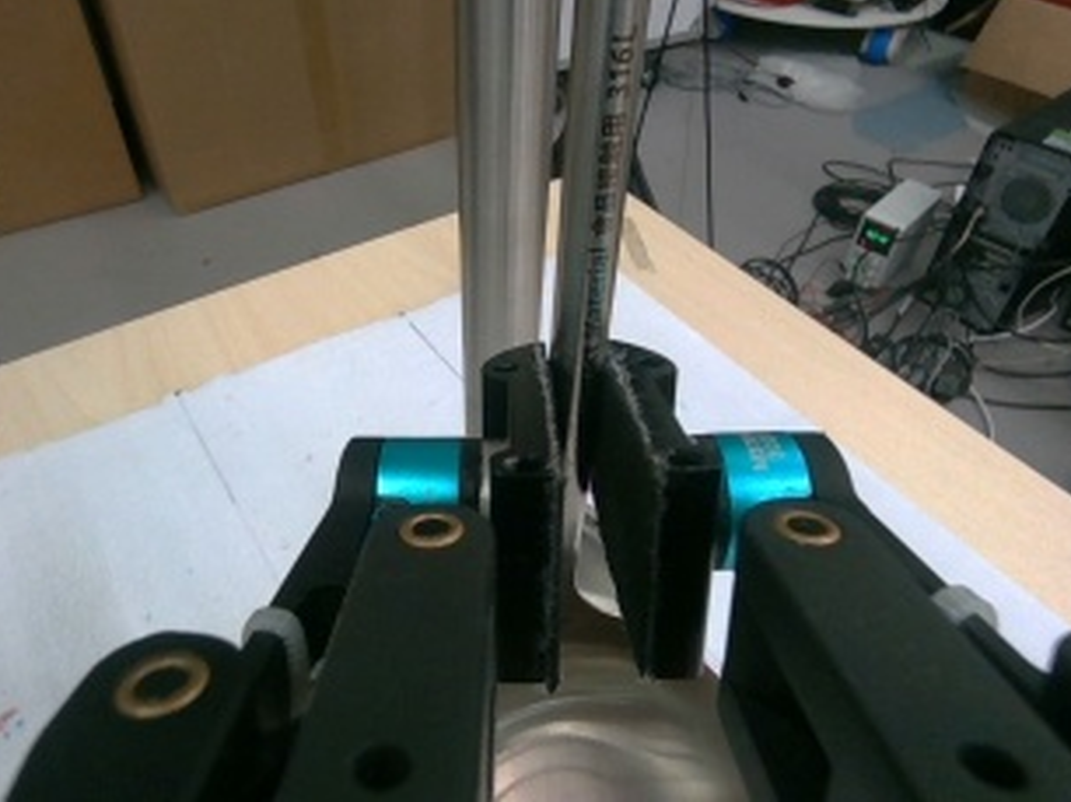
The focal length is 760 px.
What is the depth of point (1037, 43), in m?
1.930
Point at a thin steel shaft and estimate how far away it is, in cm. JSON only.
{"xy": [491, 173], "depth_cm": 17.1}
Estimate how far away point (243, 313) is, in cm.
45.4
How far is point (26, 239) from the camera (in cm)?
161.3
